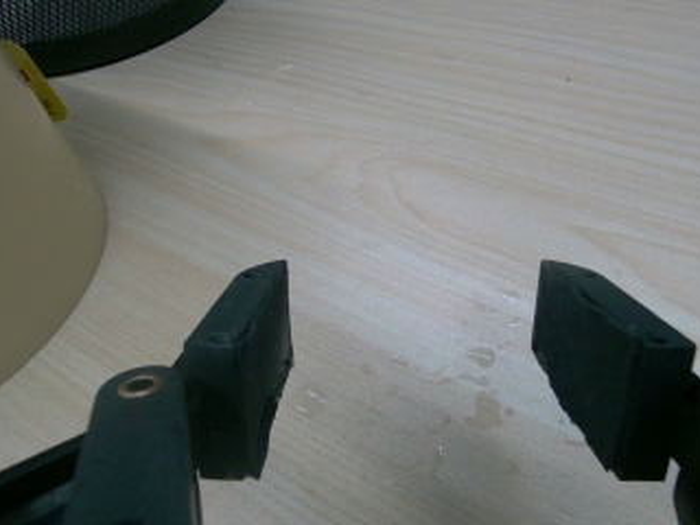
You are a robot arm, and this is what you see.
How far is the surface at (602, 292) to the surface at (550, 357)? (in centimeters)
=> About 1.8 centimeters, straight-line.
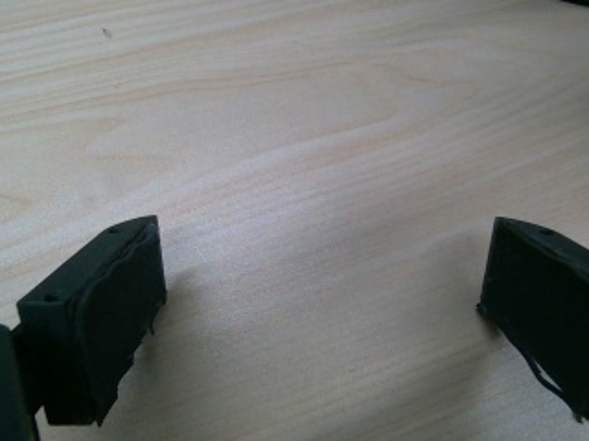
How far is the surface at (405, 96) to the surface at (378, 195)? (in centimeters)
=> About 4.7 centimeters, straight-line.
